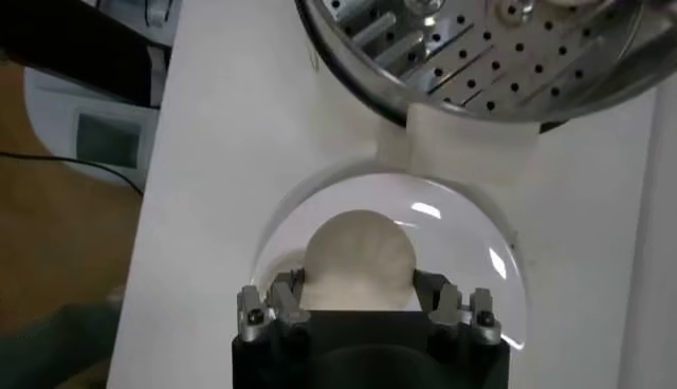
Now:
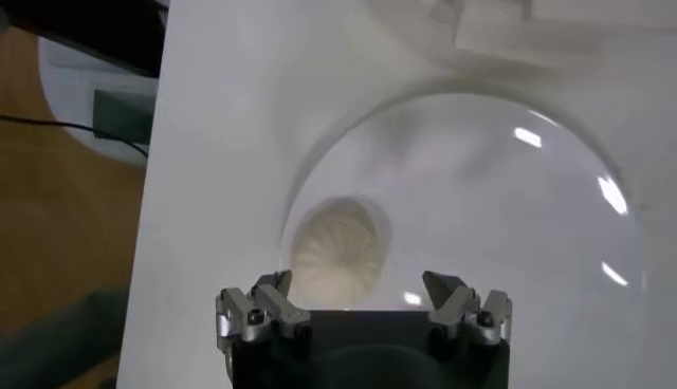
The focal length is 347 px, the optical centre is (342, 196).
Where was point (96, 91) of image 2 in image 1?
[81, 115]
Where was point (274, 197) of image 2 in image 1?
[247, 245]
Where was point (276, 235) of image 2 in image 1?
[247, 276]
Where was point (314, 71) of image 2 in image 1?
[283, 145]
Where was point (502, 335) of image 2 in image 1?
on the gripper
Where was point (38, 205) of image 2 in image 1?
[10, 217]
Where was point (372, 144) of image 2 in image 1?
[326, 208]
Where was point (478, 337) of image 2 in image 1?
on the gripper
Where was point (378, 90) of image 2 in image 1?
[333, 163]
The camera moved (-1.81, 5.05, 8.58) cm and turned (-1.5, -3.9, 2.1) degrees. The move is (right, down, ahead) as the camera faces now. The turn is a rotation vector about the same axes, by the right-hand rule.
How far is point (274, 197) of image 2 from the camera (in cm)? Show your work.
Match in image 1: (247, 245)
Lens distortion: small
Without the rotation = (247, 245) rotated by (1.5, 3.9, -2.1) degrees = (274, 238)
Shift in y = 238 − 197 = 41 px
Pixels from centre = 238 − 196 = 42 px
Depth = (focal length × move down − pixels from centre × move ahead) ÷ shift = (347 × 5.05 − 42 × 8.58) ÷ 41 = (1752.35 − 360.36) ÷ 41 = 1391.99 ÷ 41 = 34.0 cm
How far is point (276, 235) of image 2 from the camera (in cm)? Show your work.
Match in image 1: (247, 276)
Lens distortion: small
Without the rotation = (247, 276) rotated by (1.5, 3.9, -2.1) degrees = (275, 268)
Shift in y = 268 − 235 = 33 px
Pixels from centre = 268 − 196 = 72 px
Depth = (focal length × move down − pixels from centre × move ahead) ÷ shift = (347 × 5.05 − 72 × 8.58) ÷ 33 = (1752.35 − 617.76) ÷ 33 = 1134.59 ÷ 33 = 34.4 cm
